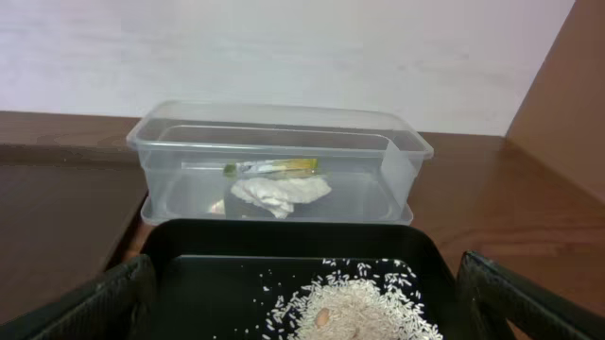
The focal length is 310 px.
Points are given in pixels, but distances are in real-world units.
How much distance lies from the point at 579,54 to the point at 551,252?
15.45 inches

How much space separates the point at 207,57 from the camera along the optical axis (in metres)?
0.533

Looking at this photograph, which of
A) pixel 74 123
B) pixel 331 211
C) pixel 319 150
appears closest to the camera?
pixel 319 150

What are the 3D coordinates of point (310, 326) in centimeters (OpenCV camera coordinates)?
(0.9, 13.3, 25.7)

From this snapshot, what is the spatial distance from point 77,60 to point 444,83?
67.0 centimetres

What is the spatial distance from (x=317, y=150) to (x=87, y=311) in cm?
29.7

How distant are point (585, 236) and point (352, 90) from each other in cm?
41.3

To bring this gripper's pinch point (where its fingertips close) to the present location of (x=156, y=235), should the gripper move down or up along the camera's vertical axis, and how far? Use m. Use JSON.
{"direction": "down", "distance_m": 0.027}

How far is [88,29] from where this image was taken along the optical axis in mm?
496

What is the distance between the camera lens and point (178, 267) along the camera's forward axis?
0.297 metres

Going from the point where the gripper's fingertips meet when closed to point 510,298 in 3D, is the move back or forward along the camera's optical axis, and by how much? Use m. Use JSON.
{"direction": "back", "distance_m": 0.025}

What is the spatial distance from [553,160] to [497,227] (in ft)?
0.954

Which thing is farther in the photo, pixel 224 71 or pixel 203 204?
pixel 224 71

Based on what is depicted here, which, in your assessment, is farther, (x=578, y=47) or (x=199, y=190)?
(x=578, y=47)

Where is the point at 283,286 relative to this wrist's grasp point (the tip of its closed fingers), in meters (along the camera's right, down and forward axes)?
(-0.016, 0.078, 0.196)

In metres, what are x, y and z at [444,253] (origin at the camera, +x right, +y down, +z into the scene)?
(0.167, 0.098, 0.351)

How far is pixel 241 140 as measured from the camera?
414 mm

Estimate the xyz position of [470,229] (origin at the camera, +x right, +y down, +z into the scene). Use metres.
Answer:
(0.220, 0.079, 0.393)

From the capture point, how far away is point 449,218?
41.0 cm

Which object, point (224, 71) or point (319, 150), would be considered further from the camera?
point (224, 71)

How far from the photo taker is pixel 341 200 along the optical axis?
40.7 centimetres

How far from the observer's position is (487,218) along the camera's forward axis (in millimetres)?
417

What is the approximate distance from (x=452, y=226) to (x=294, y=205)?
20.8 centimetres

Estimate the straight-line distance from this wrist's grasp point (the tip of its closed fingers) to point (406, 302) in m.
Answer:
0.230

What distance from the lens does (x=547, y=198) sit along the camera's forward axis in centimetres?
48.0

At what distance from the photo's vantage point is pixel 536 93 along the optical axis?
2.018 ft

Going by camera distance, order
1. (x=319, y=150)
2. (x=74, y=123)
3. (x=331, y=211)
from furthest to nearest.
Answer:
(x=74, y=123) > (x=331, y=211) > (x=319, y=150)
